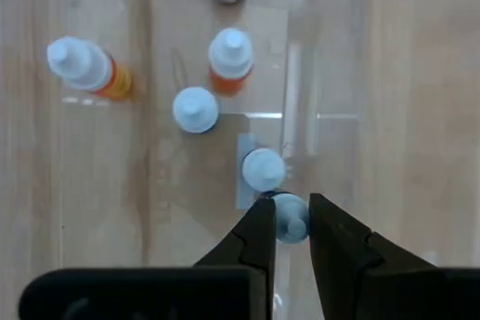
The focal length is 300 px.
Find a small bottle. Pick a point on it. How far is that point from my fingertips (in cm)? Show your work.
Where the fingertips would meet: at (290, 206), depth ≈ 10.9 cm
Small bottle: at (85, 66), depth ≈ 10.2 cm
Ahead = object depth − fingertip depth = 10.2 − 10.9 = -0.7 cm
Right of the fingertips ≈ -7.1 cm
Down from the fingertips ≈ -4.9 cm
Distance = √(ahead² + right² + down²) = √((-0.7)² + (-7.1)² + (-4.9)²) = 8.7 cm
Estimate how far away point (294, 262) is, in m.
0.162
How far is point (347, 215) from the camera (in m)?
0.085
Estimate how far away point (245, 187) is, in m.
0.156
